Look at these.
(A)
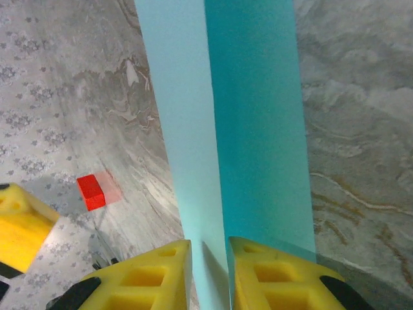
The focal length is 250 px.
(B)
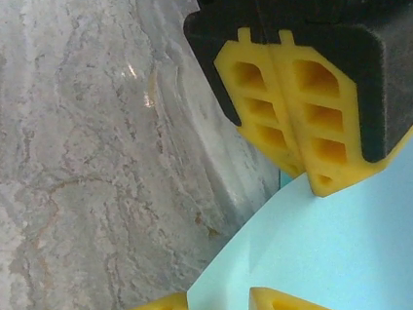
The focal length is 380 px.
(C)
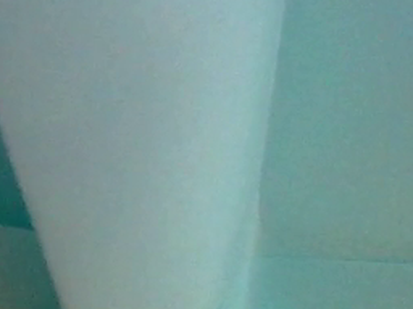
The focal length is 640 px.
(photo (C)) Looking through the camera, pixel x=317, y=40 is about 3.1 inches away.
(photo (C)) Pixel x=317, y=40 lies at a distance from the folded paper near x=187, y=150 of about 0.9 inches.
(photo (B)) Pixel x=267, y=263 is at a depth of 4.7 inches.
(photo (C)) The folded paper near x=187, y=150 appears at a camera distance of 2.6 inches.
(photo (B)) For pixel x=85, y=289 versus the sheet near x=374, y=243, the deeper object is the sheet near x=374, y=243.
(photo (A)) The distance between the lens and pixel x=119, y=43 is 7.3 inches.
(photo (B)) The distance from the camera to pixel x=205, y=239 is 5.6 inches.
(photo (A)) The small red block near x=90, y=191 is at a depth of 16.7 inches.
